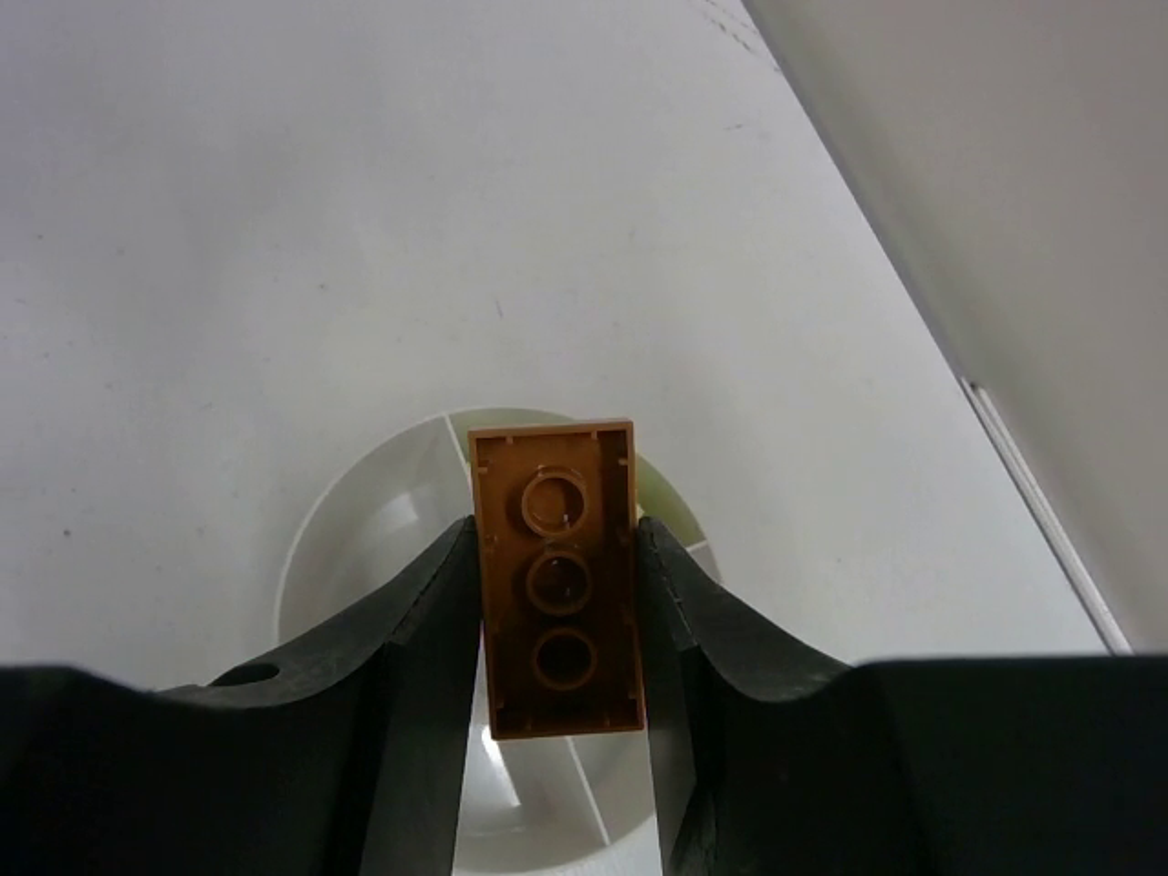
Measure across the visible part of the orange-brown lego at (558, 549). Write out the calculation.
Physical span: about 6.0 cm
Edges: (550, 428), (572, 732)
Span in the image = sqrt((572 - 550)^2 + (732 - 428)^2) = 305 px
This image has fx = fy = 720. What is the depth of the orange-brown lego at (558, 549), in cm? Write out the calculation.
Depth = focal length * physical span / span in the image = 720 * 6.0 / 305 = 14.2 cm
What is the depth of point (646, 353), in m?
0.398
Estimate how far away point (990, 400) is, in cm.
47.2
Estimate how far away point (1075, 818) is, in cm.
3.0
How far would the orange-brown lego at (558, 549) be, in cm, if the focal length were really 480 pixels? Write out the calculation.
Depth = focal length * physical span / span in the image = 480 * 6.0 / 305 = 9.4 cm
